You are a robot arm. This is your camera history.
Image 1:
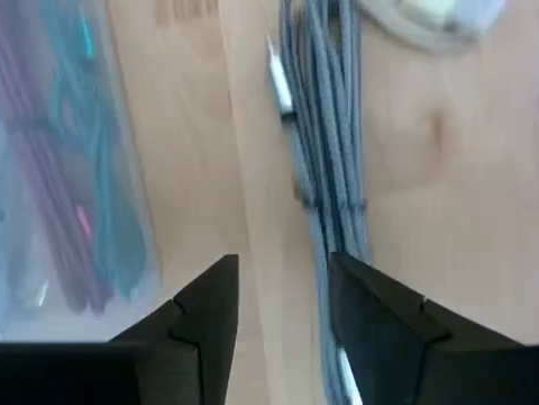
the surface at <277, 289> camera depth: 15.2 cm
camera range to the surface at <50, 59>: 14.7 cm
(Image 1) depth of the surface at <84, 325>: 16.0 cm
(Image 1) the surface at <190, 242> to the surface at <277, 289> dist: 4.3 cm
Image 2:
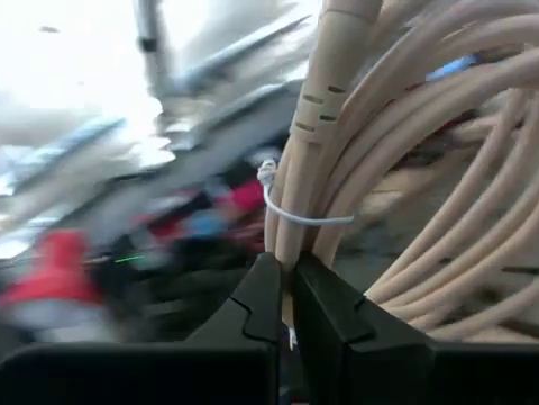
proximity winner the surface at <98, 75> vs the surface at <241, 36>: the surface at <98, 75>
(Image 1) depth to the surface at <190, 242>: 15.7 cm
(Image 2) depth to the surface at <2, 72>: 255.2 cm
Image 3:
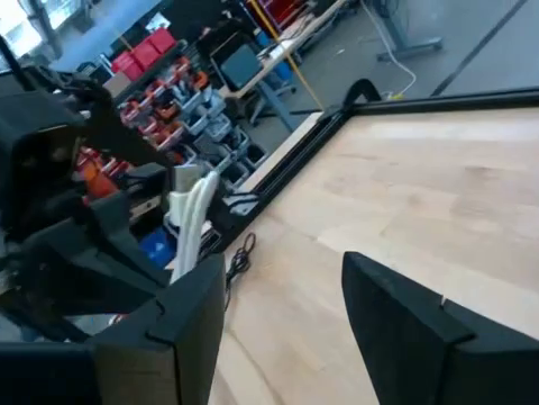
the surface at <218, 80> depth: 246.4 cm
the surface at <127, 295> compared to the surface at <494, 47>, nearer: the surface at <127, 295>
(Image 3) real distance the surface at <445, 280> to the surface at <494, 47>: 252.4 cm
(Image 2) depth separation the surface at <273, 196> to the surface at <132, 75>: 314.8 cm
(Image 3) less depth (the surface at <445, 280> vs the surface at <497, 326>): the surface at <497, 326>
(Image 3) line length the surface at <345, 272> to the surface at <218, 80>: 253.6 cm
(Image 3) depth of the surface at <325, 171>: 72.7 cm
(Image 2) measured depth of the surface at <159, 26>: 304.1 cm
